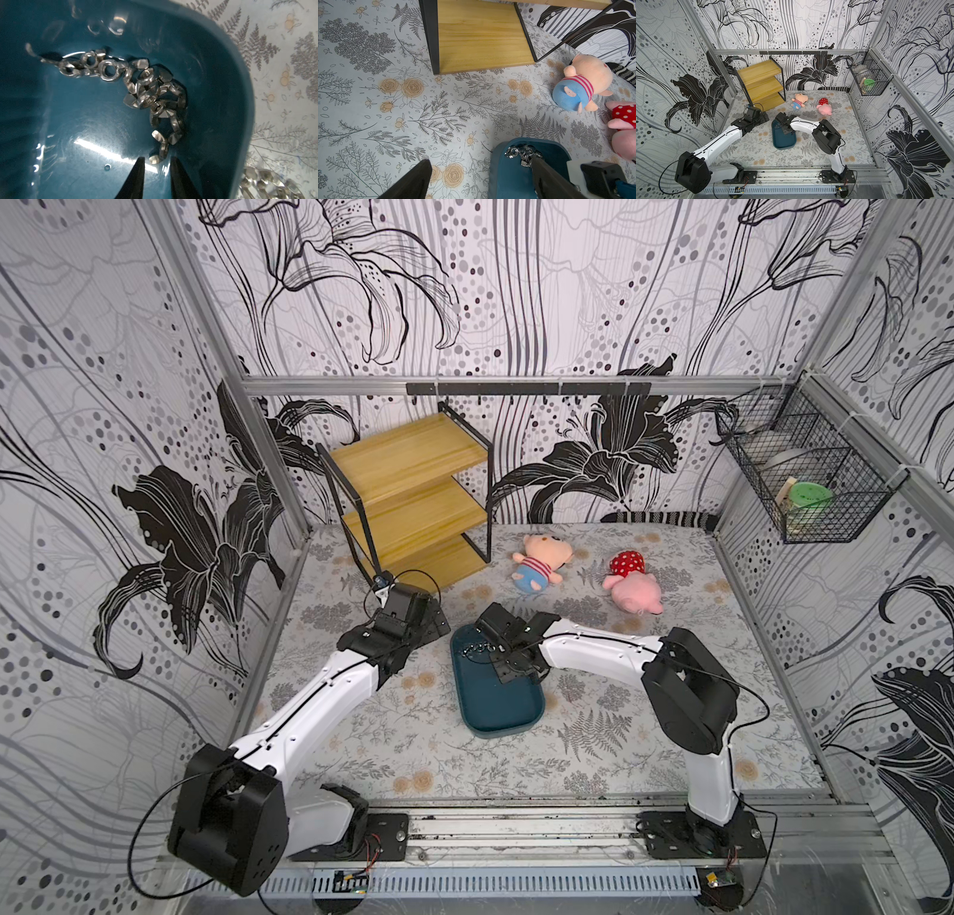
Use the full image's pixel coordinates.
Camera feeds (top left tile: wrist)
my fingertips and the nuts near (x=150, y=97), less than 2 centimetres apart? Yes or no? No.
